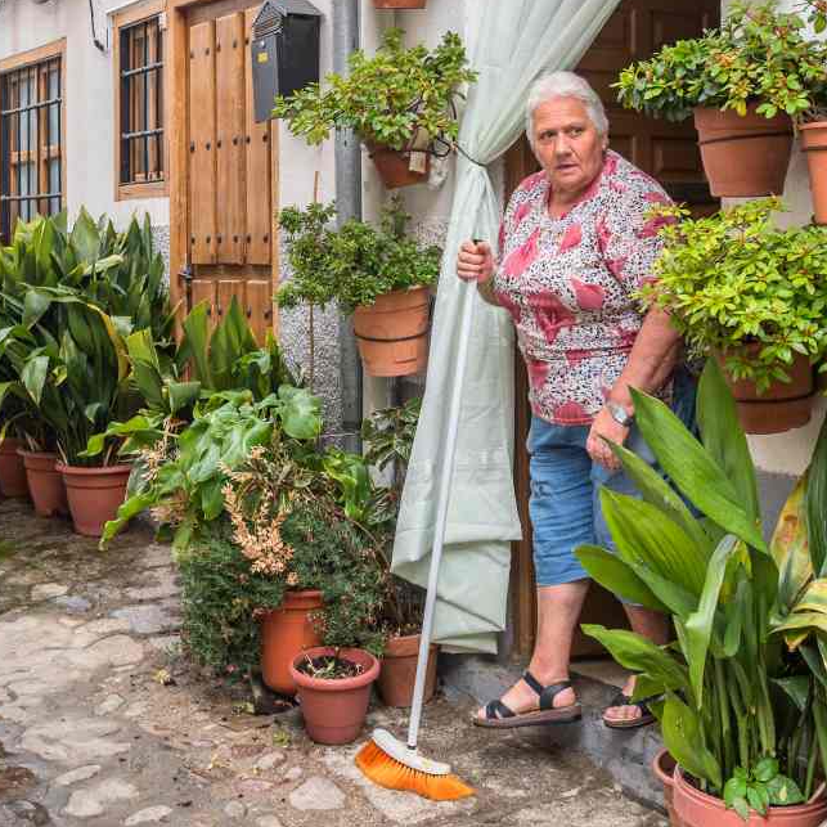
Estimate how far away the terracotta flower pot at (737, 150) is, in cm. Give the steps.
Edge pixels: (696, 142), (793, 142)
Physical size ≈ 21.7 cm
Apparent size = 793 - 696 = 97 px
Focal length ≈ 1540 px
Distance from the camera = focal length · physical size / apparent size = 1540 · 21.7 / 97 = 344.5 cm
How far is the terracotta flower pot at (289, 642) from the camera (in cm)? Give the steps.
Edge pixels: (291, 590), (291, 696)
Physical size ≈ 30.6 cm
Apparent size = 696 - 590 = 106 px
Distance from the camera = focal length · physical size / apparent size = 1540 · 30.6 / 106 = 444.6 cm
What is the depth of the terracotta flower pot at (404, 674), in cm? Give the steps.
Edge pixels: (407, 633), (407, 708)
Physical size ≈ 21.9 cm
Apparent size = 708 - 633 = 75 px
Distance from the camera = focal length · physical size / apparent size = 1540 · 21.9 / 75 = 449.7 cm
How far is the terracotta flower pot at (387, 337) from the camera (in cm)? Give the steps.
Edge pixels: (392, 291), (392, 378)
Physical size ≈ 27.0 cm
Apparent size = 378 - 291 = 87 px
Distance from the camera = focal length · physical size / apparent size = 1540 · 27.0 / 87 = 477.9 cm
